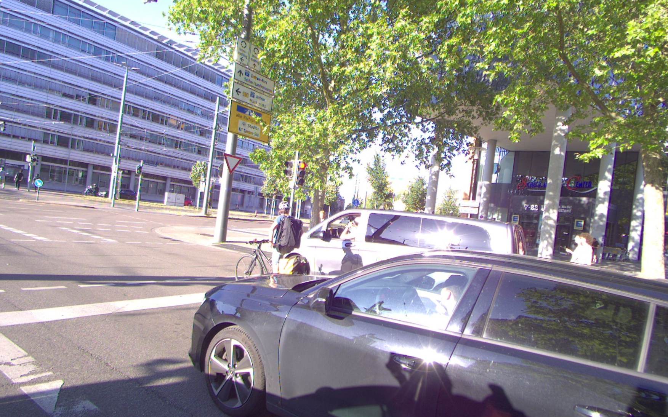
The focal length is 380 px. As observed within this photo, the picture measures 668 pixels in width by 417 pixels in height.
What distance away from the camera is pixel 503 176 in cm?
3963

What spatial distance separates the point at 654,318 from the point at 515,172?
40119 mm

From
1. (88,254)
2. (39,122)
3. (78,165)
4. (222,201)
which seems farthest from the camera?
(222,201)

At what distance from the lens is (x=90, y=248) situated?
9866 millimetres

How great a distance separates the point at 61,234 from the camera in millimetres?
11901

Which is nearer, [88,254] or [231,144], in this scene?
[88,254]

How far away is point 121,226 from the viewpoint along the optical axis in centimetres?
1721

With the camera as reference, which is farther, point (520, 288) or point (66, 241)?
point (66, 241)

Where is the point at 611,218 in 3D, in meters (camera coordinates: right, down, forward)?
(23.93, 0.81, 31.82)

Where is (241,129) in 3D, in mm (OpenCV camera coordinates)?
(-3615, -2984, 14953)

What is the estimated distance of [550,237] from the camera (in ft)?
73.5

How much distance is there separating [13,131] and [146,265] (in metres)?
55.1

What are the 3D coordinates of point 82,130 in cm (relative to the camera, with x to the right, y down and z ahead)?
(-3533, -1057, 5425)

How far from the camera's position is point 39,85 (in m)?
50.5

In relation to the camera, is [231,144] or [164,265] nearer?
[164,265]

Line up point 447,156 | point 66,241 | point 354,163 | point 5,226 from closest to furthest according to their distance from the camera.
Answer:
1. point 66,241
2. point 5,226
3. point 354,163
4. point 447,156

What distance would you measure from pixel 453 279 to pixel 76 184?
69960mm

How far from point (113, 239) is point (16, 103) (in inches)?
2008

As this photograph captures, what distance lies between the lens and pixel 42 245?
30.7 feet

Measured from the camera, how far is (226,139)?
74.4m

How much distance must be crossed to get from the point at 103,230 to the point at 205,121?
59.5m

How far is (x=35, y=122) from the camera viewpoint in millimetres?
50252

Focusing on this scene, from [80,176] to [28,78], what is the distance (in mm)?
14983
